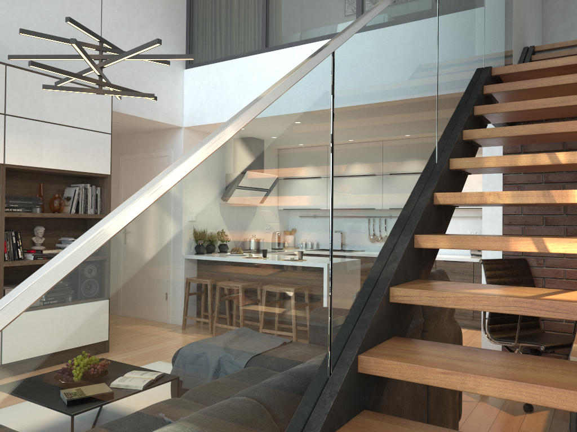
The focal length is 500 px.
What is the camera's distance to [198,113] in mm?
5933

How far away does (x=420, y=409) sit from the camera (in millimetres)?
2350

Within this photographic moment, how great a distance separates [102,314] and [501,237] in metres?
1.41

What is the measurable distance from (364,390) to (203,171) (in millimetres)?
916

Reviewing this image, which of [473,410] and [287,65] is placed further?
[287,65]

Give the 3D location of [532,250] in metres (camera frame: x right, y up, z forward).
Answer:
(0.82, -0.12, 1.69)

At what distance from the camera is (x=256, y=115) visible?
1.10 meters

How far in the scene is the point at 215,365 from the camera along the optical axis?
3.29ft

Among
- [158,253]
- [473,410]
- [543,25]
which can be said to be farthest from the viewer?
[543,25]

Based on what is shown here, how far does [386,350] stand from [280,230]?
0.60 m

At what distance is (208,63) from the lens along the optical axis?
589 centimetres

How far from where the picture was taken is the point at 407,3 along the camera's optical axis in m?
1.96

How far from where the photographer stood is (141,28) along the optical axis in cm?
550

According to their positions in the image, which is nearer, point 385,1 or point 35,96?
point 385,1

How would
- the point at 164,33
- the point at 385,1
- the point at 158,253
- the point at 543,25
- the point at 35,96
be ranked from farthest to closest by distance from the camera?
the point at 543,25
the point at 164,33
the point at 35,96
the point at 385,1
the point at 158,253

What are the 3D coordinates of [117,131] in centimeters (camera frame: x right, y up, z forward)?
(-219, 108, 639)

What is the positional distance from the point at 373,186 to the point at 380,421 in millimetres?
733

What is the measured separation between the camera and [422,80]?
2.13 m

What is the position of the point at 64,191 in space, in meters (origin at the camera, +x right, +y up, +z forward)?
(-2.08, 0.23, 4.65)

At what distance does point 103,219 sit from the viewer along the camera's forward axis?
2.60 feet

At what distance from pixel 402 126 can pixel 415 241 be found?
44cm

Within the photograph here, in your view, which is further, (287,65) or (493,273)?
(287,65)

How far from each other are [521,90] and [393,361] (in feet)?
7.05
